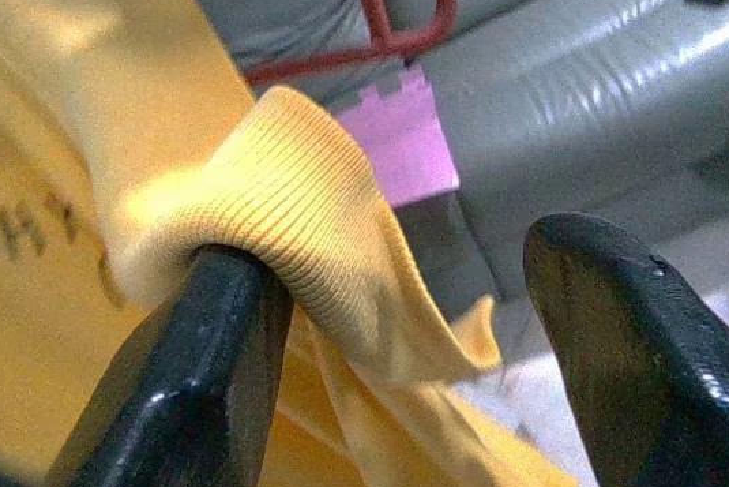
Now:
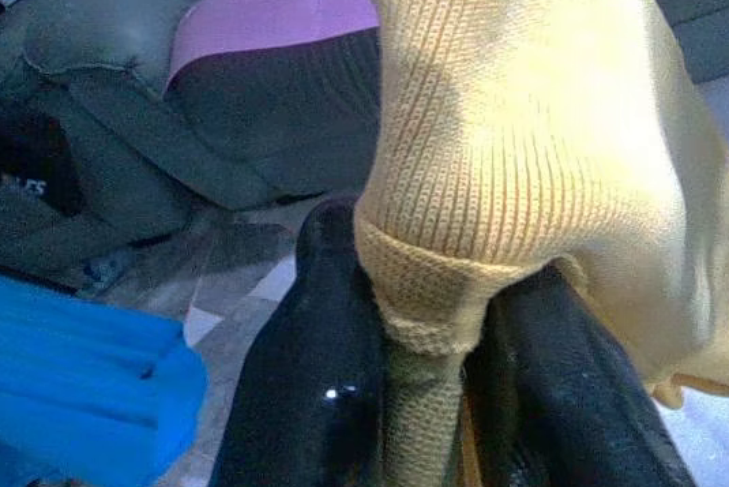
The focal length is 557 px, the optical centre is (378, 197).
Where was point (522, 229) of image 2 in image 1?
moved
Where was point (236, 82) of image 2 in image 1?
hidden
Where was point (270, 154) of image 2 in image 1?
hidden
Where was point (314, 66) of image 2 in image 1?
hidden
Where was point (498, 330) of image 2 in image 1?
on the gripper
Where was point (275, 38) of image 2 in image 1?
hidden
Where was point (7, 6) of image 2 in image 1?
out of view
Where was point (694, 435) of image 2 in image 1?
out of view
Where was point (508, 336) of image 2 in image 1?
on the gripper
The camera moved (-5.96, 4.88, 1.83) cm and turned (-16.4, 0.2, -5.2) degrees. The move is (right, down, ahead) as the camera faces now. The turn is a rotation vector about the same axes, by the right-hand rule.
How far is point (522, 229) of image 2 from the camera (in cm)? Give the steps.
Same point in image 1: it moved, so can't triangulate
Depth by eye ≈ 6.1 cm
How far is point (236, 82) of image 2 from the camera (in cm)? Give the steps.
Same point in image 1: hidden, so can't triangulate
Depth by eye ≈ 83.9 cm
